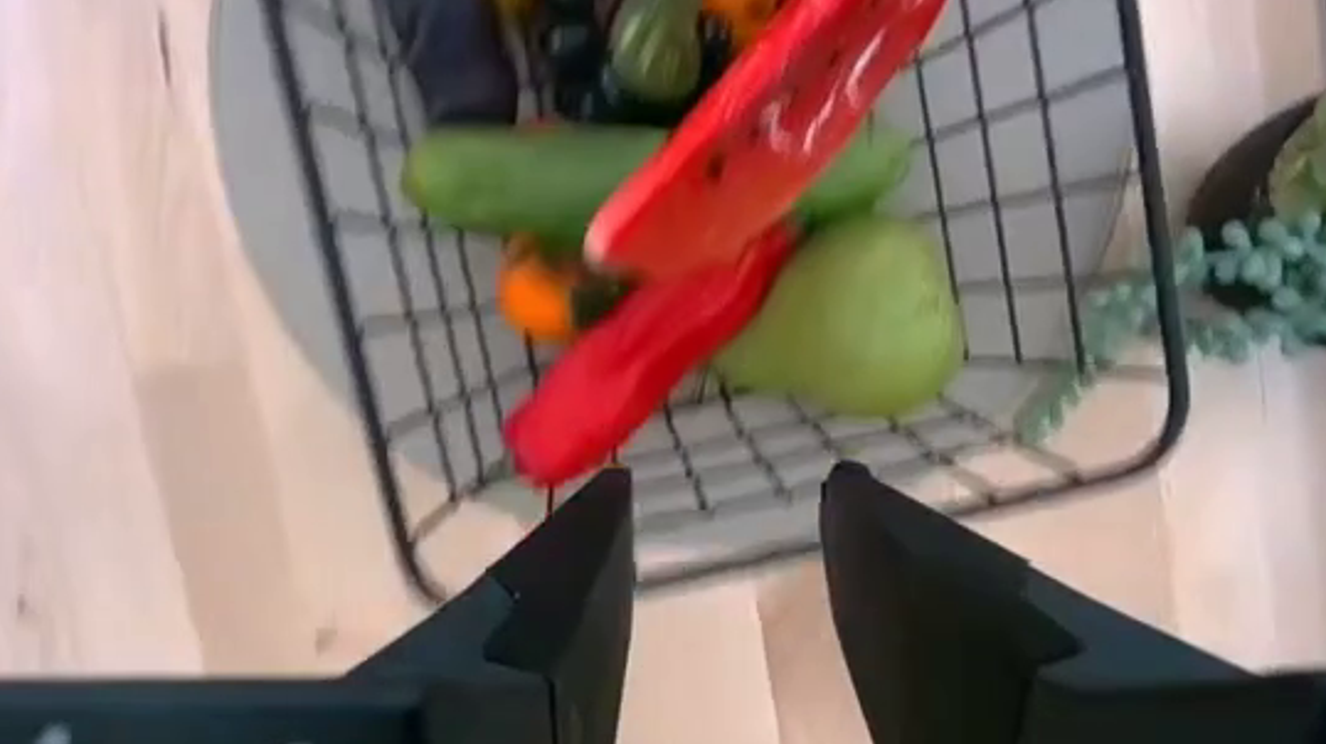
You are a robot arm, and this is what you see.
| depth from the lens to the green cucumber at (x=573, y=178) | 25.5 cm |
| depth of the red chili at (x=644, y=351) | 27.6 cm |
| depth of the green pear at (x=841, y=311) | 26.4 cm |
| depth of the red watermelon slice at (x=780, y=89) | 20.7 cm |
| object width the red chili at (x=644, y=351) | 3.3 cm |
